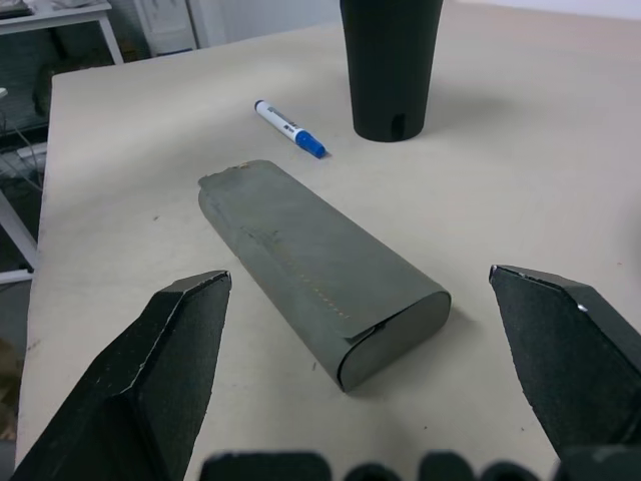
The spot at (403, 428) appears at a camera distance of 131 millimeters.
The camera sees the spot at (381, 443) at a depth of 128 millimeters.
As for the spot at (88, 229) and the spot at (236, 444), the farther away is the spot at (88, 229).
